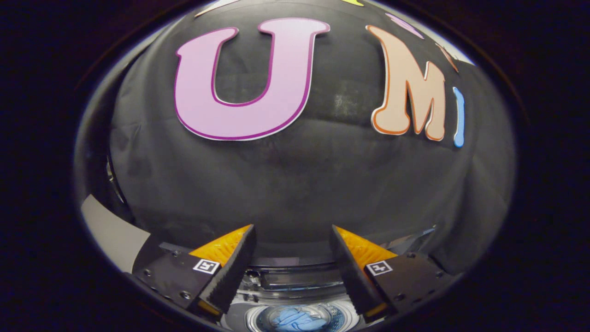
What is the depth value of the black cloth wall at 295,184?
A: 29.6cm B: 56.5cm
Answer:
A
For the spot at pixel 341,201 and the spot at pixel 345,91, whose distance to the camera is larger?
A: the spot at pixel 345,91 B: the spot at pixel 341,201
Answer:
B
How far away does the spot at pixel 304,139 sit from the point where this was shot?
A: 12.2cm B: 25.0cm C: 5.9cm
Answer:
B
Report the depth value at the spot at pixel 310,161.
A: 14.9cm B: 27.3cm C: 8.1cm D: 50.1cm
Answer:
B
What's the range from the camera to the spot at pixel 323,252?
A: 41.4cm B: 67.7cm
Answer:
A
